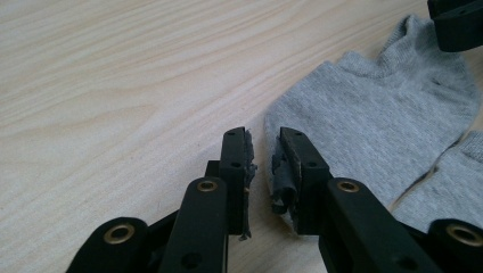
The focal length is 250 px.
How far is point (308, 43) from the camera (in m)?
0.168
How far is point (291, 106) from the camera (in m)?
0.129
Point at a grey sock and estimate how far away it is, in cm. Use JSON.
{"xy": [383, 110], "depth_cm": 13.5}
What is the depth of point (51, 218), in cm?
10.3
